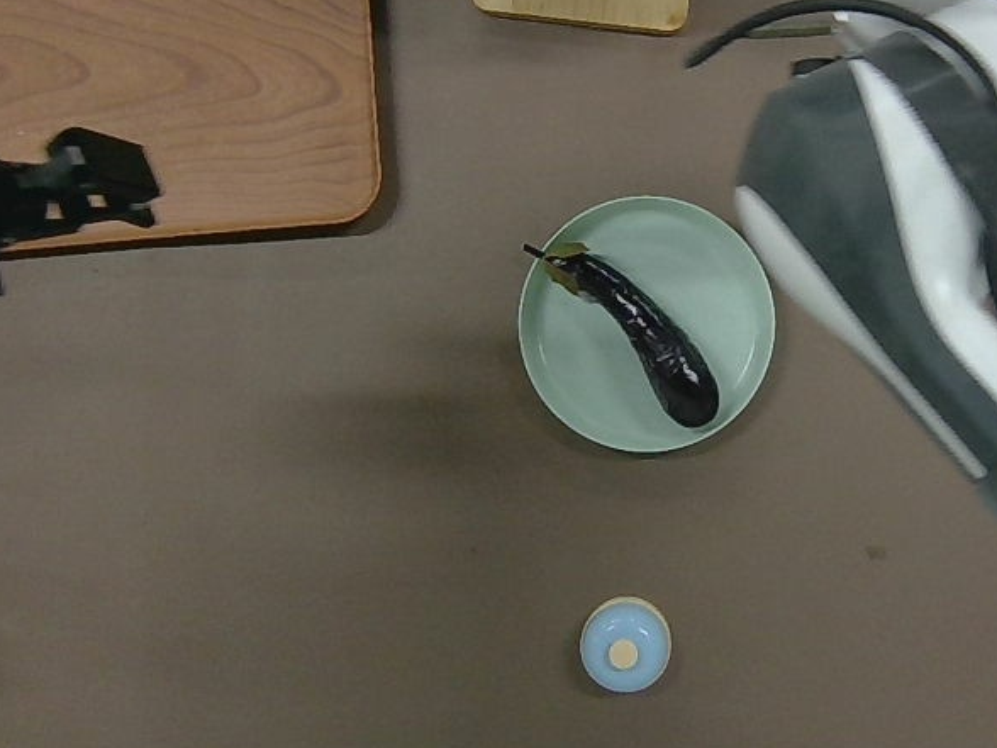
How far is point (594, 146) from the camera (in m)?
0.864
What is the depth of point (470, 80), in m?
0.873
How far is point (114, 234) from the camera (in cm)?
84.7
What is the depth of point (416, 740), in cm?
82.2
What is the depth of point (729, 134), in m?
0.865
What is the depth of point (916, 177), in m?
0.383
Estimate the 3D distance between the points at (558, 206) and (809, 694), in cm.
39.6
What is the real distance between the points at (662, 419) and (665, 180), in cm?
17.6
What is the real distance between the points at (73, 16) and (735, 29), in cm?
49.4
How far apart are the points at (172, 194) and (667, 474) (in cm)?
41.5
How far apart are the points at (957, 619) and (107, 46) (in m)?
0.751
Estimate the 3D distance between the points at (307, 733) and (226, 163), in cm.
41.3
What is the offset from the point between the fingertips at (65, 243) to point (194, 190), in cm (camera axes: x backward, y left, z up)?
-21.7, 1.9, 4.8
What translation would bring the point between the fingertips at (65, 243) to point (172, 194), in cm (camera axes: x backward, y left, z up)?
-21.8, 3.5, 4.5
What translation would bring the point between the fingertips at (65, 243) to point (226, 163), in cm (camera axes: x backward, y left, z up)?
-22.0, -0.4, 6.8
